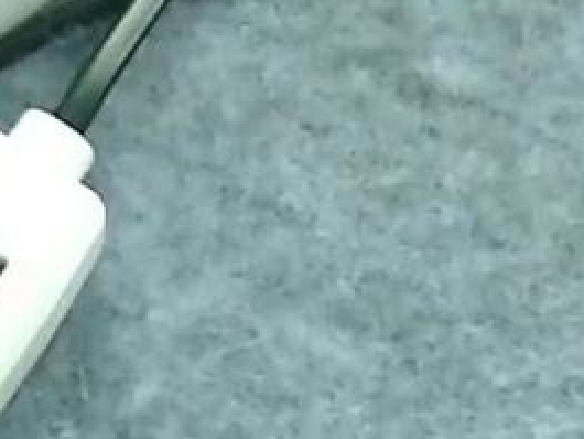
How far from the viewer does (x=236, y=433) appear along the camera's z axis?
0.477ft

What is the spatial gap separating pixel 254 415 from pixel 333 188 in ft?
0.128

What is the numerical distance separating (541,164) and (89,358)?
0.082 meters

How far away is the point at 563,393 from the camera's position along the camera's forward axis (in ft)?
0.524

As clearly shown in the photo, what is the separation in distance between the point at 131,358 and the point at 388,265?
0.044 meters

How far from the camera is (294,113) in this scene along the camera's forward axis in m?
0.164

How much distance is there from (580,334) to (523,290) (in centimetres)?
1.2

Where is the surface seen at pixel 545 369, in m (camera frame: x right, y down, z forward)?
(0.040, 0.024, 0.160)

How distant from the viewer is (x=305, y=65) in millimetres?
167

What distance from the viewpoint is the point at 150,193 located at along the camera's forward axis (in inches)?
6.05

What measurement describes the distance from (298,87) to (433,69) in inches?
0.94

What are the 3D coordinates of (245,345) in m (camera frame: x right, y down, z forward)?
(-0.007, 0.019, 0.150)

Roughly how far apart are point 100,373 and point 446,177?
0.065 meters

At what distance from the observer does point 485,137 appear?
170 mm

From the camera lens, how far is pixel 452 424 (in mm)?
154

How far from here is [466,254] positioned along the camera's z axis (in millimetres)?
163

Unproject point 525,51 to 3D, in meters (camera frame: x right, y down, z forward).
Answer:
(0.040, -0.029, 0.178)

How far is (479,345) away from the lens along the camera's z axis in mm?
159
